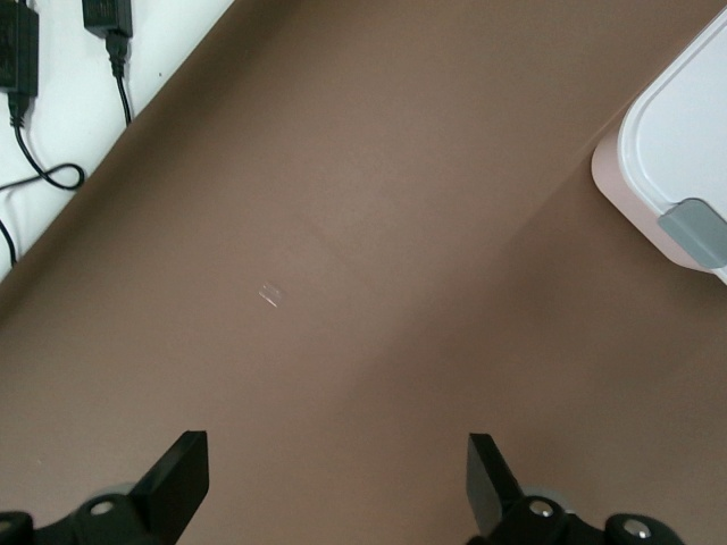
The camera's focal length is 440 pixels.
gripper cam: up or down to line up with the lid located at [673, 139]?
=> Go up to aim at the lid located at [673, 139].
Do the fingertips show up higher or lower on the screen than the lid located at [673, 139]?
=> In the image, the fingertips appear lower than the lid located at [673, 139].
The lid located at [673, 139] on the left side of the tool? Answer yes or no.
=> no
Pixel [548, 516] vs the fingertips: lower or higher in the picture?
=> In the picture, pixel [548, 516] appears lower than the fingertips.
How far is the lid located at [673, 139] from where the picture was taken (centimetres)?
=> Looks like 37.1 cm.
